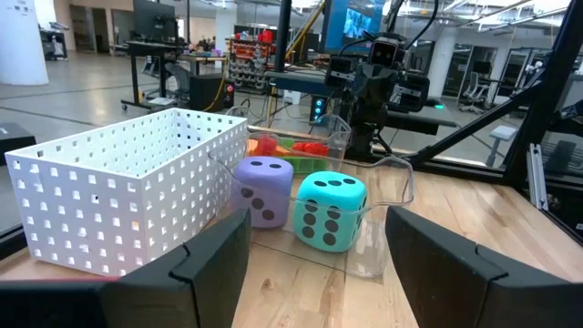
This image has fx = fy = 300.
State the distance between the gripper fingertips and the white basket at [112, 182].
Approximately 0.232 meters.
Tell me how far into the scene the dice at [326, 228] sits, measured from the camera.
0.367 meters from the camera.
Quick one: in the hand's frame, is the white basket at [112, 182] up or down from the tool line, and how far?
Move the gripper 0.048 meters down.
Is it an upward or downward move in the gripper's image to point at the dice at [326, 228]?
Looks like down.
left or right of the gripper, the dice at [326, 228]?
It's right for the dice at [326, 228].
